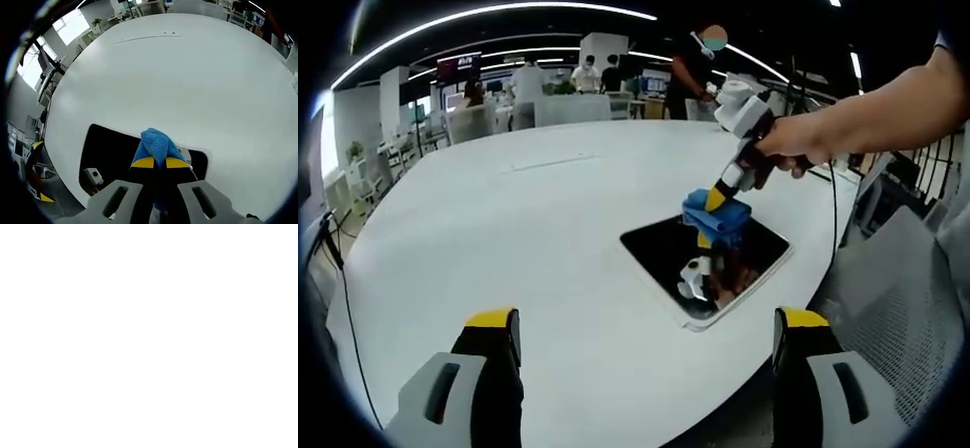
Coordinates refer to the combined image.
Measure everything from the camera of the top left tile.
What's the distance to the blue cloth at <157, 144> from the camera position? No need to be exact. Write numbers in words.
ninety-one millimetres

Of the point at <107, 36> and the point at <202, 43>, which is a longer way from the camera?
the point at <107, 36>

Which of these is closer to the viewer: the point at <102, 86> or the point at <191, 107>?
the point at <191, 107>

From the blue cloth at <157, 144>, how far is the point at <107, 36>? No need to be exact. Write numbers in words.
seven hundred thirteen millimetres

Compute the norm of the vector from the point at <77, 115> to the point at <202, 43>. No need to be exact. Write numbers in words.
four hundred twenty-one millimetres

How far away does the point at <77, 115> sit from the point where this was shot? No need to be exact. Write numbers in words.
two hundred three millimetres

